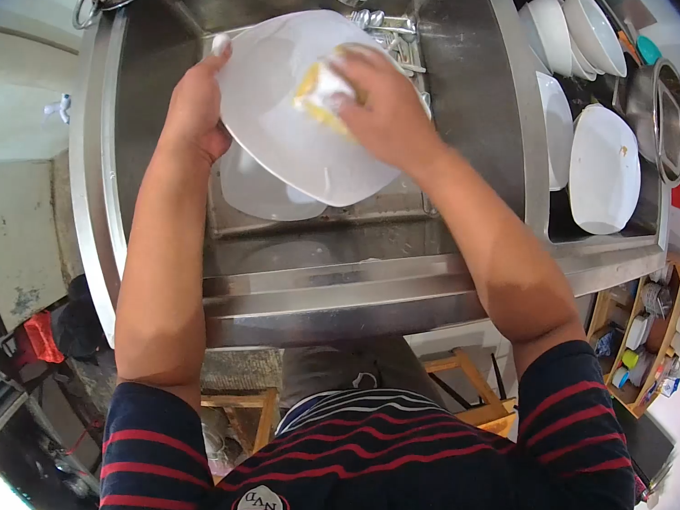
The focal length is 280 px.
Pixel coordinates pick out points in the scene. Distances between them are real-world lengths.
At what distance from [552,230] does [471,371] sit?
1150mm

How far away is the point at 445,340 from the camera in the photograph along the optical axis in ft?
4.306

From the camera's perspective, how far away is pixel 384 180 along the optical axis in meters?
0.282

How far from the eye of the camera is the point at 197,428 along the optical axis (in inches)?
8.64

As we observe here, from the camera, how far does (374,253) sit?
1.891 feet

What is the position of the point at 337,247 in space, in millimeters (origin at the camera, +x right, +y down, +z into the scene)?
(-4, -16, 563)

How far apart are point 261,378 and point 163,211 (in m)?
1.447

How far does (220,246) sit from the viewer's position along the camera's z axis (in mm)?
543

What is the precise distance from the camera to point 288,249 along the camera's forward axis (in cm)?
55.1

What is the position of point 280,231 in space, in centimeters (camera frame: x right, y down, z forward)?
(-11.8, -4.7, 54.8)

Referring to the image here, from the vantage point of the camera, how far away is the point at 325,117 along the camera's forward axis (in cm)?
26.8

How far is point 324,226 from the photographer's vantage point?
0.557 m

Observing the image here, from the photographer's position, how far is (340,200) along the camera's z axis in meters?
0.253

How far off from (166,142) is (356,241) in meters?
0.432

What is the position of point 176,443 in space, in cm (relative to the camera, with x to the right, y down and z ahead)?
(-13.8, 15.7, 16.6)
